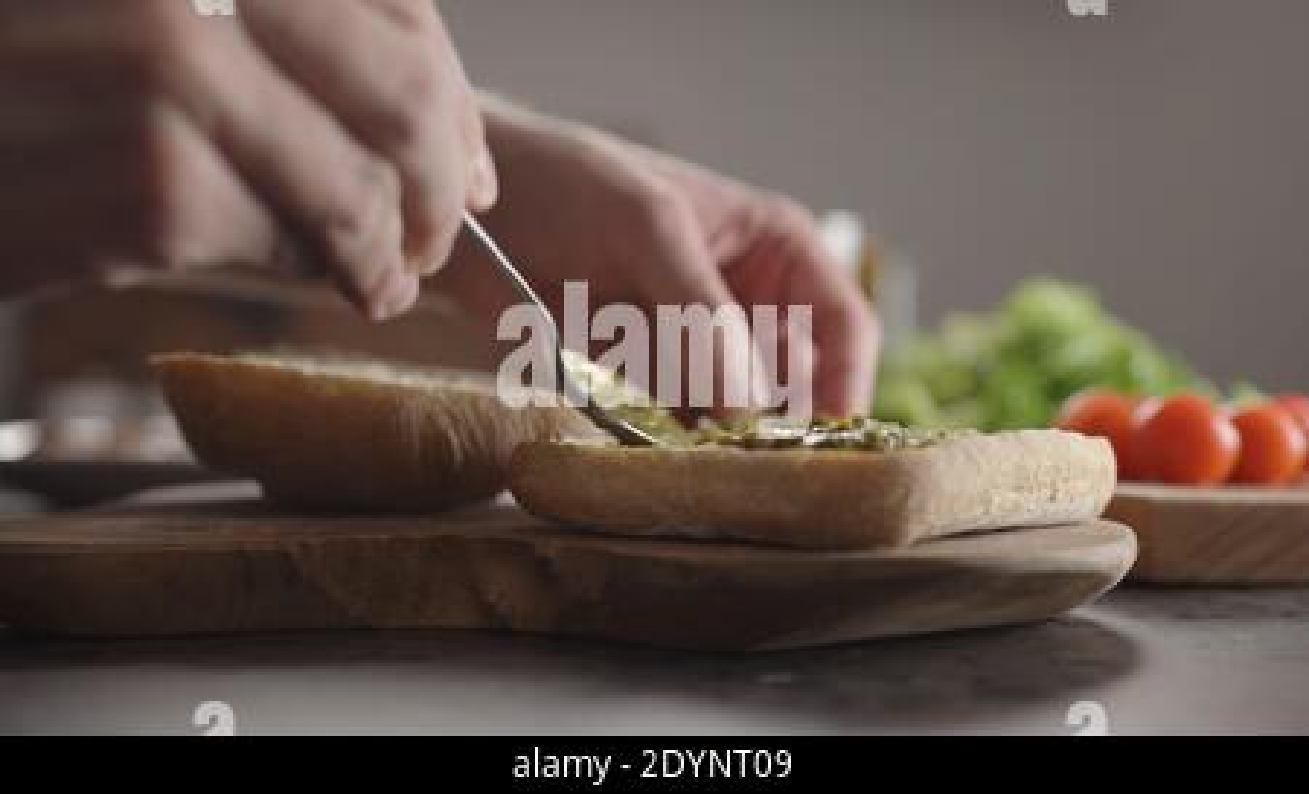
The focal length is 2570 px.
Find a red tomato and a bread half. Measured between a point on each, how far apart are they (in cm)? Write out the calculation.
Red tomato: at (1188, 443), depth ≈ 73.5 cm
Bread half: at (815, 490), depth ≈ 55.3 cm
Gap across the image ≈ 11.8 cm
Depth gap = 73.5 − 55.3 = 18.2 cm
Distance = √(gap across the image² + depth gap²) = √(11.8² + 18.2²) = 21.7 cm
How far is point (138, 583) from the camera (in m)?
0.575
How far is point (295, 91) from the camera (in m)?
0.521
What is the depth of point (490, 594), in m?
0.590
